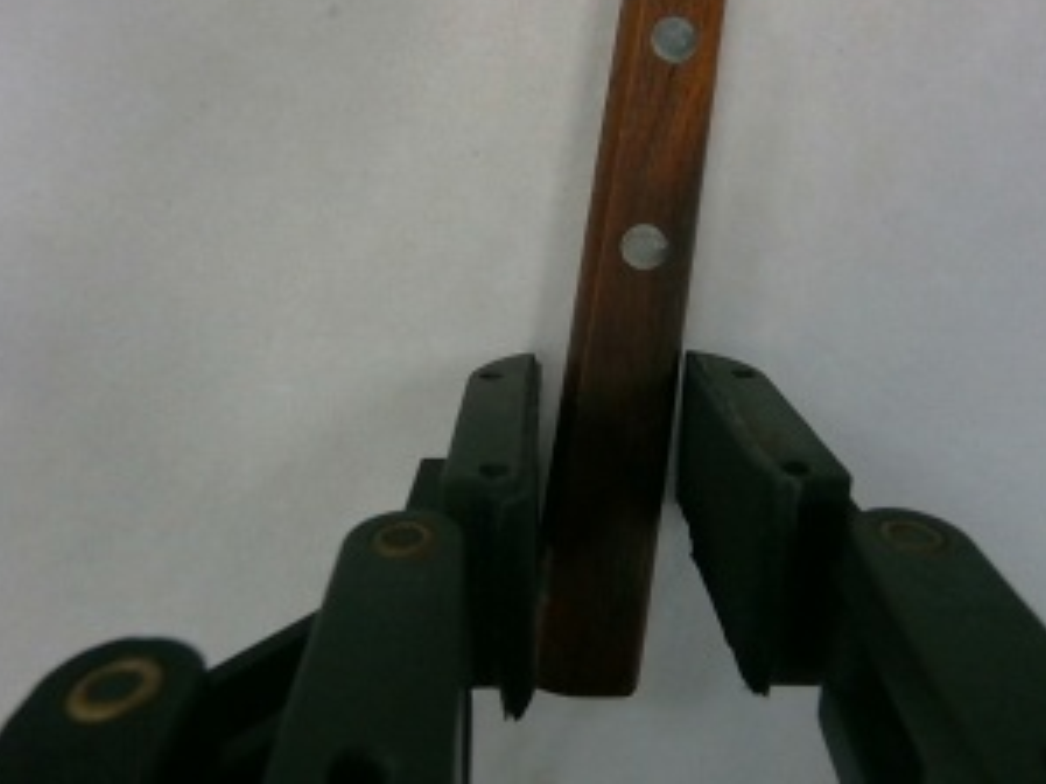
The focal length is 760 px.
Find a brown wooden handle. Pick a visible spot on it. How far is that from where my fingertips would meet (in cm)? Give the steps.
Where the fingertips would meet: pixel (618, 408), depth: about 11.2 cm
Brown wooden handle: pixel (638, 208), depth: about 8.9 cm
Ahead = object depth - fingertip depth = 8.9 - 11.2 = -2.3 cm
Right of the fingertips: about 0.0 cm
Down from the fingertips: about -2.5 cm
Straight-line distance = sqrt(ahead^2 + right^2 + down^2) = sqrt((-2.3)^2 + 0.0^2 + (-2.5)^2) = 3.4 cm
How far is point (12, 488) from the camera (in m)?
0.108
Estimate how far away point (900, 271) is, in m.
0.109
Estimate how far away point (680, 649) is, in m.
0.112
